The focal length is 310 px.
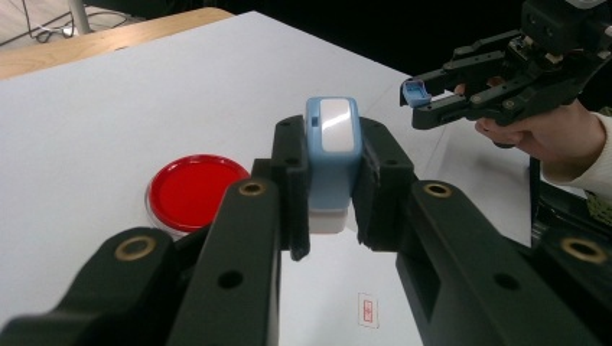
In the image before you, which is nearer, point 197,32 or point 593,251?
point 593,251

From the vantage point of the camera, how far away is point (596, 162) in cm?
28.2

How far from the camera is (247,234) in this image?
0.061 m

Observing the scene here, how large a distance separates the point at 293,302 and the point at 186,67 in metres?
0.317

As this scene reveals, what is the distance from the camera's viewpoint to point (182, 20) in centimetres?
52.9

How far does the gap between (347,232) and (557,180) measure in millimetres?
245

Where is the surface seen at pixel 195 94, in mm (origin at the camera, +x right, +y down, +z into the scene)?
(-123, -88, 348)

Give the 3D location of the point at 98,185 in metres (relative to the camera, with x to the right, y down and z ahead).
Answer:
(-0.157, 0.009, 0.235)

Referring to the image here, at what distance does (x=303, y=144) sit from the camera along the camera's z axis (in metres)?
0.092

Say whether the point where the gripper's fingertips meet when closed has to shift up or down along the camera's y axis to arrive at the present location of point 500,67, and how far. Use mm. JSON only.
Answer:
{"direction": "up", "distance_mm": 86}

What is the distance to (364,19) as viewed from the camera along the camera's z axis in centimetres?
91.1

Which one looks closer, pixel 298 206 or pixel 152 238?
pixel 152 238

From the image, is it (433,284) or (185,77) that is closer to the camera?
(433,284)

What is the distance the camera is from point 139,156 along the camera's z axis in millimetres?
265

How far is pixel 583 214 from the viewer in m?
0.726

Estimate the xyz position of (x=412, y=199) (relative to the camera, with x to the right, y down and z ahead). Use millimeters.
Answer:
(25, 6, 74)

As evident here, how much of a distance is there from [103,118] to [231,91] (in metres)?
0.135

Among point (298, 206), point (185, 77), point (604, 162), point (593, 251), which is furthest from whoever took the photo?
point (185, 77)

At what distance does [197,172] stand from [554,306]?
237 mm

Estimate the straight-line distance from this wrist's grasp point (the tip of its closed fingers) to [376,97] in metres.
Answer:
0.346

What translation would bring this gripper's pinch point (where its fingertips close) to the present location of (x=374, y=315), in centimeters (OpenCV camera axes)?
(4.0, 9.8, 9.7)

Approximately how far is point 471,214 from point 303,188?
39 millimetres

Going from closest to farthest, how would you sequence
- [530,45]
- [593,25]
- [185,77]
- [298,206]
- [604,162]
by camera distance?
[298,206], [593,25], [530,45], [604,162], [185,77]

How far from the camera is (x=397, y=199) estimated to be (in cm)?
8.3

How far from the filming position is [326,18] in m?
0.971

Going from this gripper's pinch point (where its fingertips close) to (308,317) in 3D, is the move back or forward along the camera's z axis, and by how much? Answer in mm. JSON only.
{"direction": "forward", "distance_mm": 87}

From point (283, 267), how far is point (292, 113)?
195 millimetres
